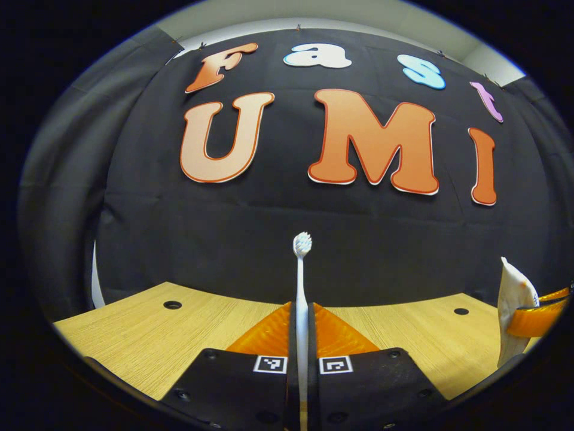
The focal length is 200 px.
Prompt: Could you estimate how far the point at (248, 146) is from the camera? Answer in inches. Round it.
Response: 19 in from the camera.

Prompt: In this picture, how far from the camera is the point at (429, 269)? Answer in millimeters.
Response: That's 446 mm.

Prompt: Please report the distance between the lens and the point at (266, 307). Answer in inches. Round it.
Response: Roughly 20 in.

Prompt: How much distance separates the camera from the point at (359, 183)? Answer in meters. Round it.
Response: The point at (359, 183) sits about 0.45 m away.

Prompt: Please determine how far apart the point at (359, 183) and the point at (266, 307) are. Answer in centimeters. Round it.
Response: 47 cm

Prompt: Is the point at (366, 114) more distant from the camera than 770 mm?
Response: Nope

